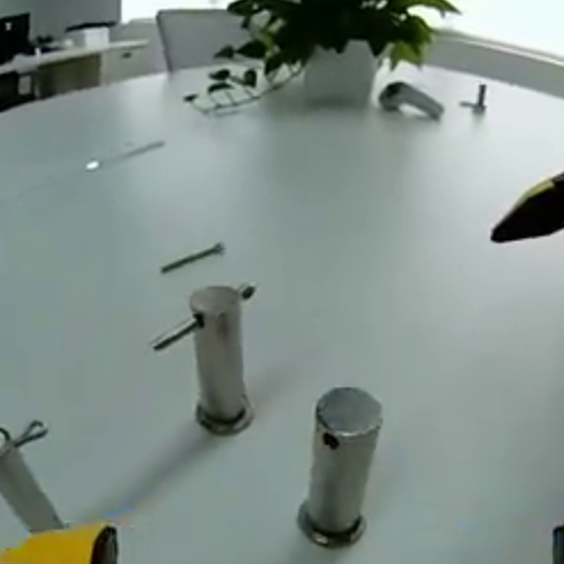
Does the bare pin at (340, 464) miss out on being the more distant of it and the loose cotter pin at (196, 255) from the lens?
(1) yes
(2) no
(1)
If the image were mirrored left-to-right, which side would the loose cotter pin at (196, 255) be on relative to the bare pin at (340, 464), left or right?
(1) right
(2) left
(1)
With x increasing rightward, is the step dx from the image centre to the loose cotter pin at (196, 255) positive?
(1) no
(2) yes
(1)
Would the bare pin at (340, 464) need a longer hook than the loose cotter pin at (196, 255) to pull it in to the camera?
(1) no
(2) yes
(1)
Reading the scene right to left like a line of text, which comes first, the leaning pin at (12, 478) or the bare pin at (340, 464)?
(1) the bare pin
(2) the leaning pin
(1)
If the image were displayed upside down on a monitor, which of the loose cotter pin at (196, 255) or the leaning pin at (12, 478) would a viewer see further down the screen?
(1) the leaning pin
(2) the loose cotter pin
(2)
